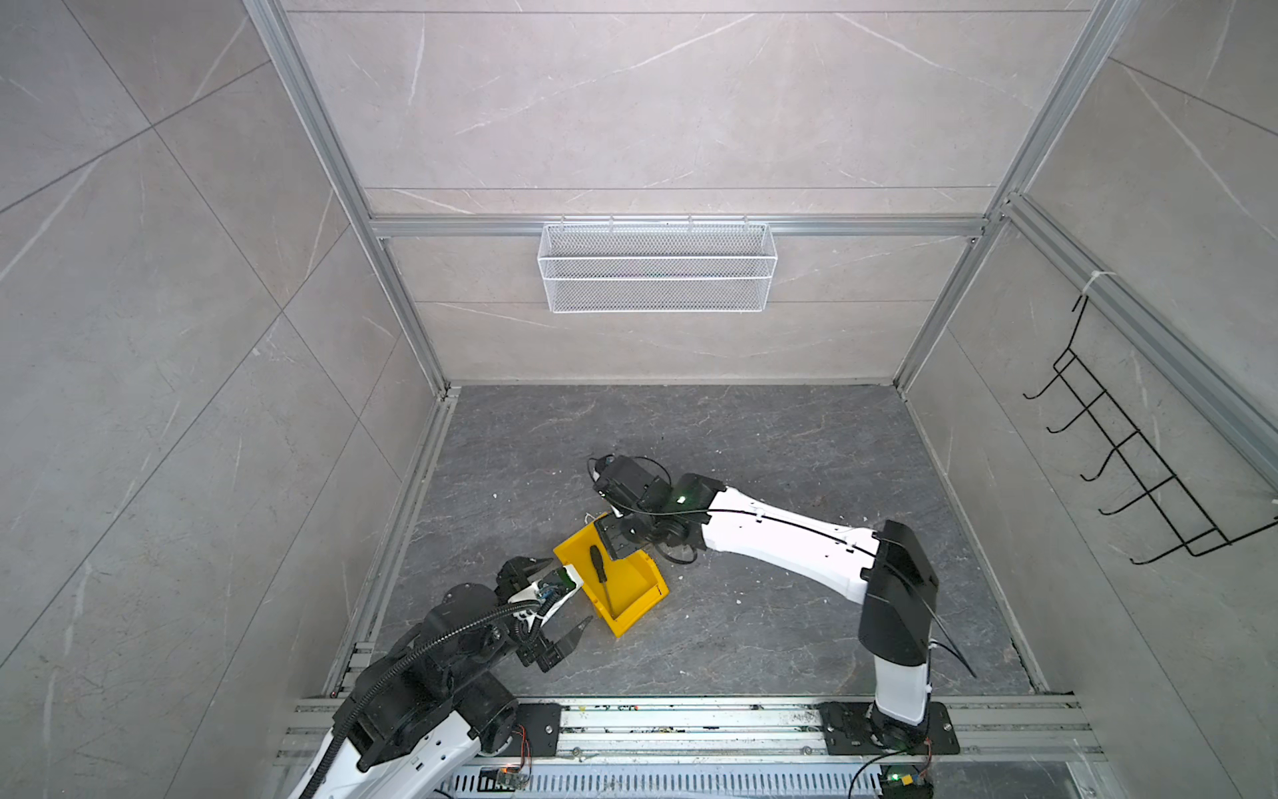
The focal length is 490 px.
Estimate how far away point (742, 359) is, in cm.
122.1
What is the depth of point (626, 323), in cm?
112.8
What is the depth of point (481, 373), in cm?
125.7
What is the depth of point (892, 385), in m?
1.264
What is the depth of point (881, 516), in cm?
99.8
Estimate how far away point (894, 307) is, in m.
1.112
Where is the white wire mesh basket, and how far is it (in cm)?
(590, 265), 92.4 cm
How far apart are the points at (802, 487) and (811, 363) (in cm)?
35.5
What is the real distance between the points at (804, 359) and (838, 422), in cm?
18.2
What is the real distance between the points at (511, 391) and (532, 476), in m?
0.273
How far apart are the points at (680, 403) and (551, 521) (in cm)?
42.6
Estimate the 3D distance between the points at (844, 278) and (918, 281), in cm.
16.5
